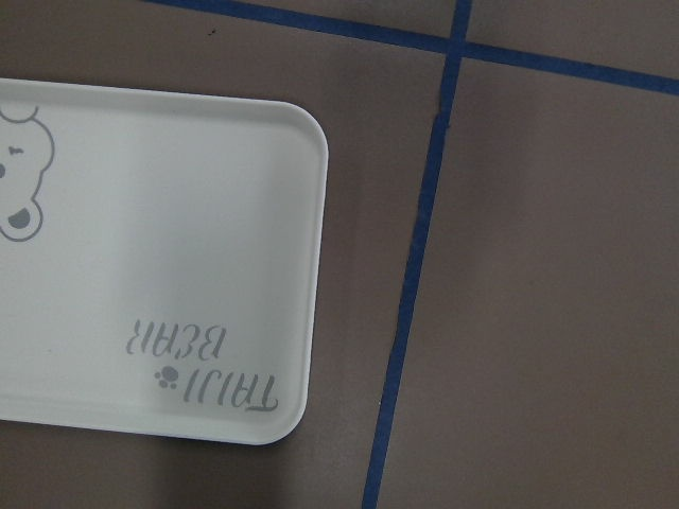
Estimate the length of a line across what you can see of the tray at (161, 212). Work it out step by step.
Real size ≈ 22.7 cm
Edge pixels: (137, 432), (166, 93)
Apparent size = sqrt((166 - 137)^2 + (432 - 93)^2) = 340 px
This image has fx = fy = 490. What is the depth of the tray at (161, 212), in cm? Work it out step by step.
Distance = focal length * real size / apparent size = 490 * 22.7 / 340 = 32.7 cm
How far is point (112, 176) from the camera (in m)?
0.327
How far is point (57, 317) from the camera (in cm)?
33.2
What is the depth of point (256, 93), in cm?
32.4
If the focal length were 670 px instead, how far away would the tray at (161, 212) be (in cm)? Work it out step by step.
Distance = focal length * real size / apparent size = 670 * 22.7 / 340 = 44.7 cm
